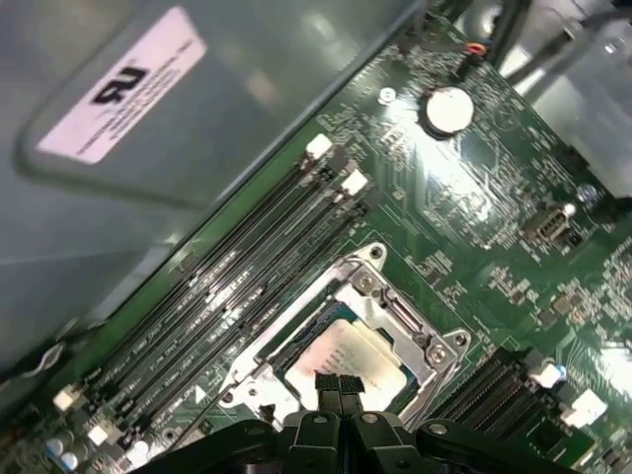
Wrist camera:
depth reading for pixel <356, 454>:
4.1 inches
measured depth of pixel <183, 303>:
6.9 inches
pixel <191, 287> depth value:
6.9 inches
